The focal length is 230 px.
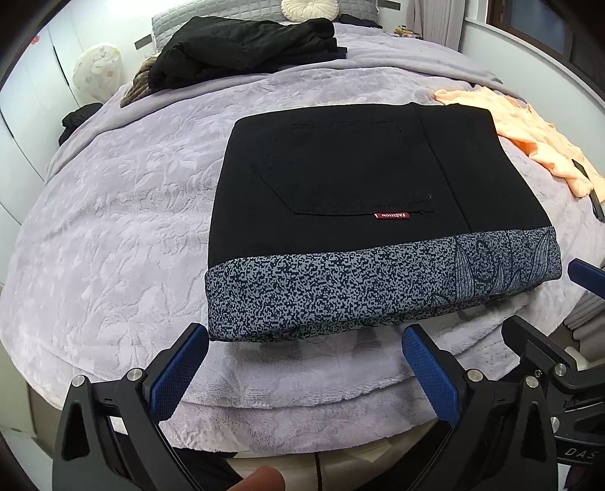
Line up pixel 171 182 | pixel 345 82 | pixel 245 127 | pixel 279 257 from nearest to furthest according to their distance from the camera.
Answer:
pixel 279 257
pixel 245 127
pixel 171 182
pixel 345 82

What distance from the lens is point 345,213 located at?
14.2 cm

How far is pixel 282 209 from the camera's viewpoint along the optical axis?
143mm

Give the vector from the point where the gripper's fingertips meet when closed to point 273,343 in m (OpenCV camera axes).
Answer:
(-0.020, 0.023, 0.018)

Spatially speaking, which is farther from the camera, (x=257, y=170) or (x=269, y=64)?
(x=269, y=64)

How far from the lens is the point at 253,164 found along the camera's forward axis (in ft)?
0.54

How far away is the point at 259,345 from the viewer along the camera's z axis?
0.15m

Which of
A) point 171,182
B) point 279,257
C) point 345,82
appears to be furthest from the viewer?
point 345,82

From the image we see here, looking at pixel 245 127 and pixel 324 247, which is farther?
pixel 245 127

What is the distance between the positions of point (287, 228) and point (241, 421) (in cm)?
13.4

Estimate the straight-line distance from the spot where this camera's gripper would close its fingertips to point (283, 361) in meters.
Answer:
0.04

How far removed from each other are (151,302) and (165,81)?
53.9 cm

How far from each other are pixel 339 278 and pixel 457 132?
19.3cm

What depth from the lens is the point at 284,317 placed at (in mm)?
111

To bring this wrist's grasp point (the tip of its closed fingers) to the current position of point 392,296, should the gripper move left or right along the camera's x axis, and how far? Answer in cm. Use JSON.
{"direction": "right", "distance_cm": 4.7}

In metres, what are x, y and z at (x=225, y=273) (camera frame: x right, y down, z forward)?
(-0.042, 0.009, 0.122)

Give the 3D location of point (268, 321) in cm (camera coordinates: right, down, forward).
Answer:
(-1.7, 3.2, 11.2)

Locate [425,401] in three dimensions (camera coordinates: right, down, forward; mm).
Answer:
(87, 102, 125)

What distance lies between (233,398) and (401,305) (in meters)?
0.12

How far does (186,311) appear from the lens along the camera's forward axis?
16.8cm

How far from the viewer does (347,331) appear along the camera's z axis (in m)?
0.15

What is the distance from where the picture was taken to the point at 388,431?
0.12m

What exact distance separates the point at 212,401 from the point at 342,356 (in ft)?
0.31

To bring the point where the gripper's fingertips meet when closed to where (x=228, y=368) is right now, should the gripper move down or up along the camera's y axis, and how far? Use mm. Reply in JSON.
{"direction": "down", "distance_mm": 41}

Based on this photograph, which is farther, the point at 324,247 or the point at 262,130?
the point at 262,130

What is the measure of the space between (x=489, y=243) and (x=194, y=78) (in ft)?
2.01

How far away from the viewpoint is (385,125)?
176 millimetres
